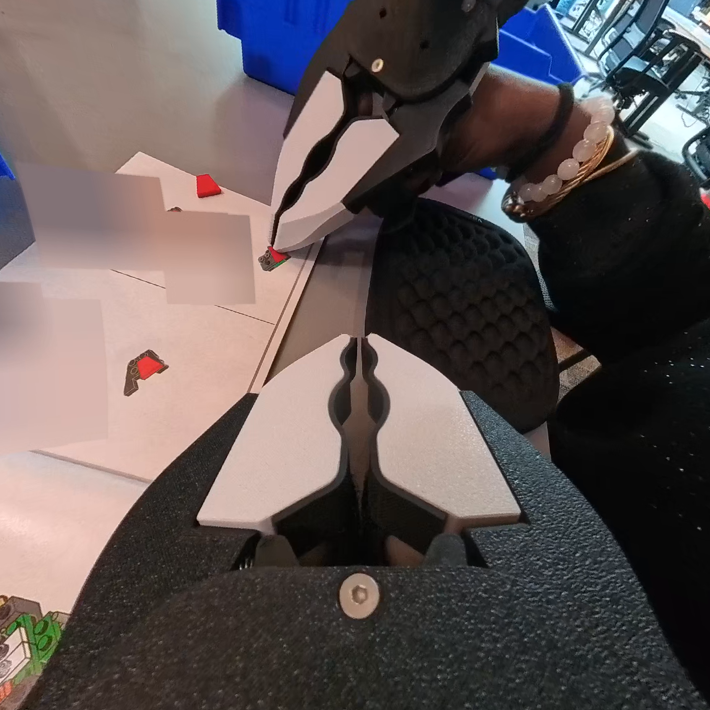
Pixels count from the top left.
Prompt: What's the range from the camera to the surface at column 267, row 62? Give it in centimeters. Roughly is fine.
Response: 30 cm.

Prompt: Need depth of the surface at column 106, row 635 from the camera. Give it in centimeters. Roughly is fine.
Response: 5 cm.

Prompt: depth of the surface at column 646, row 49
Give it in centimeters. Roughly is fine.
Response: 253 cm.

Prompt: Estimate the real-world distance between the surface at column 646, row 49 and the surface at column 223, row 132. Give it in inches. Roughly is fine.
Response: 151 in.

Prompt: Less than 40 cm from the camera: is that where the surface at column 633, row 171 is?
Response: Yes.

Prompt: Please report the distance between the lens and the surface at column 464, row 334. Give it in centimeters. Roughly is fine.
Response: 20 cm.

